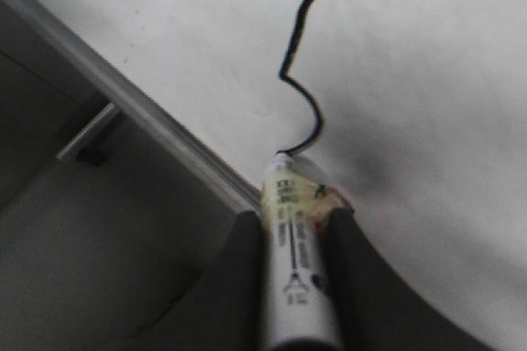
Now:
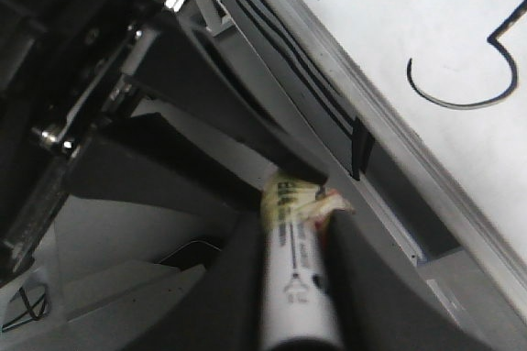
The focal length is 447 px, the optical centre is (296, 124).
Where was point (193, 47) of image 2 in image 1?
moved
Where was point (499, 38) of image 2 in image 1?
[288, 73]
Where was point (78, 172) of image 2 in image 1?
moved
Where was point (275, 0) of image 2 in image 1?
[87, 70]
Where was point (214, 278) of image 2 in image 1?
on the gripper
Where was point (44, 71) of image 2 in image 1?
moved
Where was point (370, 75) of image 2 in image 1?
[196, 133]
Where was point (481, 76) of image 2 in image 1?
[289, 116]
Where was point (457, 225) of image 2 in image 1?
hidden
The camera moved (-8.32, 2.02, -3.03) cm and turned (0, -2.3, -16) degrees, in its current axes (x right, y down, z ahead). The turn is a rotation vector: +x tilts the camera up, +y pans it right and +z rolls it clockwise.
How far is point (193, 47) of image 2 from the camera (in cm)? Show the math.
Match in image 1: it moved, so can't triangulate
Depth by eye: about 13.1 cm
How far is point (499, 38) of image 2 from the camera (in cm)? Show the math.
Match in image 1: (288, 73)
Lens distortion: small
Without the rotation = (288, 73) rotated by (0, 2.3, 16) degrees = (320, 75)
Shift in x = 320 - 499 = -179 px
Pixels from centre = 320 - 296 = 24 px
Depth = (focal length * move right - pixels from centre * move ahead) / shift = (447 * (-8.32) - 24 * (-3.03)) / (-179) = (-3719.04 - (-72.72)) / (-179) = -3646.32 / (-179) = 20.4 cm
